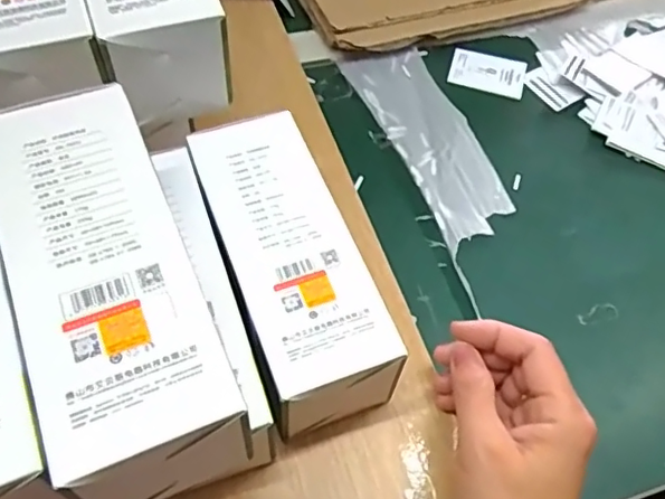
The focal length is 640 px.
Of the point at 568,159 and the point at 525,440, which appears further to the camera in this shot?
the point at 568,159

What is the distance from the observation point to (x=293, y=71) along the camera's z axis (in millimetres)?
525

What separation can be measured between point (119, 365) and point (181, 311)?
0.030 m

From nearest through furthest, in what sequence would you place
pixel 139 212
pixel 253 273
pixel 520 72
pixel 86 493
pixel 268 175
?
pixel 86 493
pixel 139 212
pixel 253 273
pixel 268 175
pixel 520 72

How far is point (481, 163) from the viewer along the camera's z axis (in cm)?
50.8

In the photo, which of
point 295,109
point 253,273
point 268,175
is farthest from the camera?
point 295,109

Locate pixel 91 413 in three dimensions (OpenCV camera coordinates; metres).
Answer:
(-0.085, 0.058, 0.228)

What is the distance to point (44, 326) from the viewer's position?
0.243m

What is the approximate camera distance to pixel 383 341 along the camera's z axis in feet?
1.075

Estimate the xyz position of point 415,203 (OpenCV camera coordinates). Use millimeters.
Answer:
(64, -35, 487)

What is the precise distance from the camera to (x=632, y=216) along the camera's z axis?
0.482 metres

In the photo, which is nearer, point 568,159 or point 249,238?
point 249,238

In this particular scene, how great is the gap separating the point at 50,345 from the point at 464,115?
39.8 cm

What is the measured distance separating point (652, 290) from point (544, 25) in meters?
0.285

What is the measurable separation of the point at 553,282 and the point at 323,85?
0.257 metres

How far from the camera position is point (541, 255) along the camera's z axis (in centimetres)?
46.0

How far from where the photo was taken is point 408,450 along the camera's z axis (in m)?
0.369

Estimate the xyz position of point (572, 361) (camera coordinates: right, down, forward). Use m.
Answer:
(0.166, 0.077, 0.433)

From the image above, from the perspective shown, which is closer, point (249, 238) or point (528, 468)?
point (528, 468)

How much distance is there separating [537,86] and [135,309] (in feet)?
1.440

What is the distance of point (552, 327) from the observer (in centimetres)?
43.5

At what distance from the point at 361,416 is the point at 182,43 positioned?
9.33 inches

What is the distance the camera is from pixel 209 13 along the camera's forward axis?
13.71 inches
